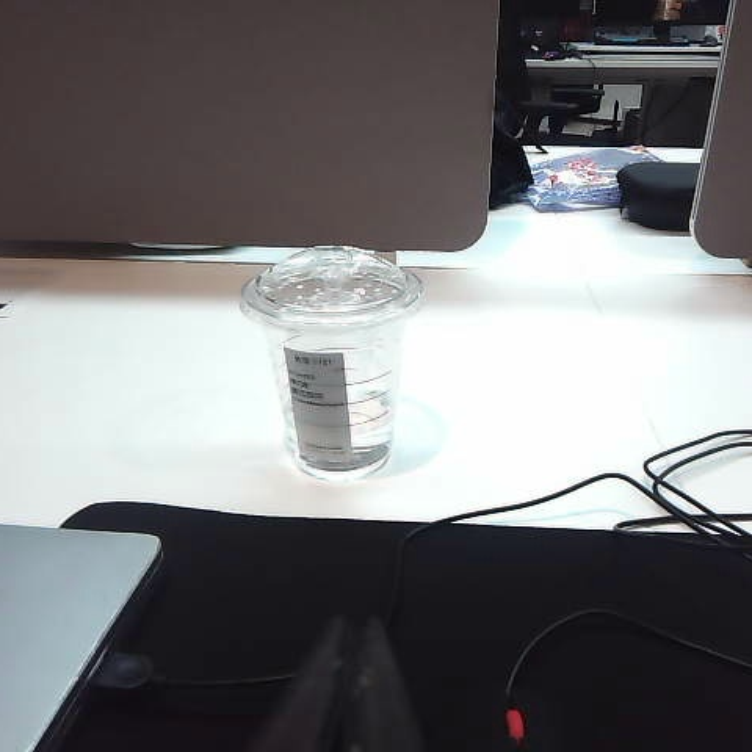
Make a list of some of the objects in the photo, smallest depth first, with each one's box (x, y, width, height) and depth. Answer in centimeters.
1. clear plastic cup: [241, 246, 182, 233]; 35.0 cm
2. black pouch: [617, 161, 82, 69]; 86.6 cm
3. clear plastic bag: [525, 146, 136, 66]; 99.6 cm

